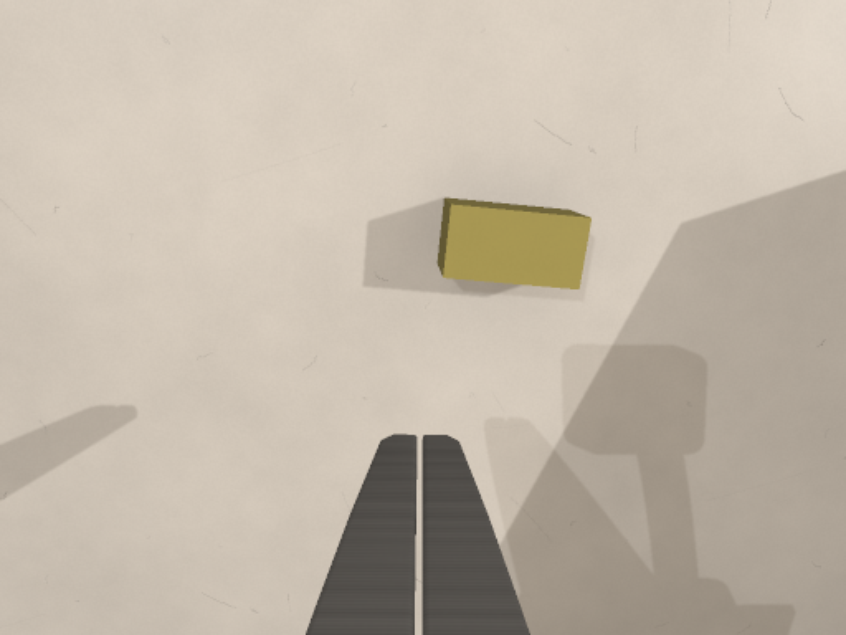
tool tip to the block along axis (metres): 0.070
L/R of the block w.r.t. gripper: right
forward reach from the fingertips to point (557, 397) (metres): 0.080
